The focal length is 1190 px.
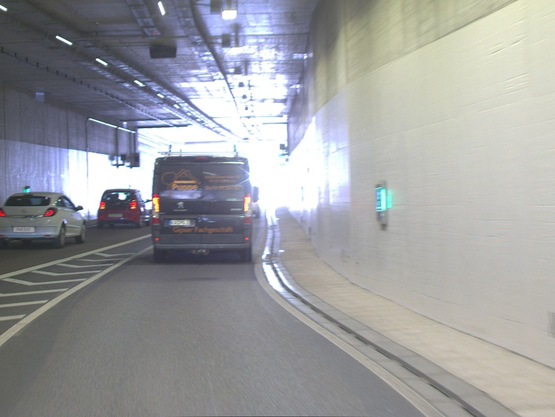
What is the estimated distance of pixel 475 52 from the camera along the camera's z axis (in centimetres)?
1164

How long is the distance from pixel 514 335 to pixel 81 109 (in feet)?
131

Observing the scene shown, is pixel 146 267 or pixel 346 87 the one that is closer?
pixel 346 87

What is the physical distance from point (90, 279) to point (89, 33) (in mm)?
8627

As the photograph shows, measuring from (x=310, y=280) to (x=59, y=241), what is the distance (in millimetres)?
12070

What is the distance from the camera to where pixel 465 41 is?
11906 mm

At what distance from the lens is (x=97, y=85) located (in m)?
40.7

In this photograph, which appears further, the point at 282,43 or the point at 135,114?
the point at 135,114

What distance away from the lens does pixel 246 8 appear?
77.5ft

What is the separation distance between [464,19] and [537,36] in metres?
2.16

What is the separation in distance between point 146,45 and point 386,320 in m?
17.7

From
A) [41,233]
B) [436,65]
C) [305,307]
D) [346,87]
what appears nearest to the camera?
[436,65]

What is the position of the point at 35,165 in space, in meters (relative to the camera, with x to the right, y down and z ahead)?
(-8.29, -1.44, 40.61)

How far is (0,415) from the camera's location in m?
7.98

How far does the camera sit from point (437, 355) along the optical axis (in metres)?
10.6

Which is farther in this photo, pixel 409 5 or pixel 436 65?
pixel 409 5

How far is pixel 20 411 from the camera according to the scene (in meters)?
8.15

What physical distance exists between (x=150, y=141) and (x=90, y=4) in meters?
47.6

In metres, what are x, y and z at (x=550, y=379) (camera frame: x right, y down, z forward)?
(2.08, 1.29, 9.09)

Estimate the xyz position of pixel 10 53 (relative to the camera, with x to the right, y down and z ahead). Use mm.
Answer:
(-6875, -3962, 30533)

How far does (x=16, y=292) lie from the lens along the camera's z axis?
56.9 feet

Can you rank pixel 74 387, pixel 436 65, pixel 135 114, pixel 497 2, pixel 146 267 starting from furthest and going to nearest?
pixel 135 114 > pixel 146 267 > pixel 436 65 > pixel 497 2 > pixel 74 387

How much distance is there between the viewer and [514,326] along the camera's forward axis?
10684 millimetres
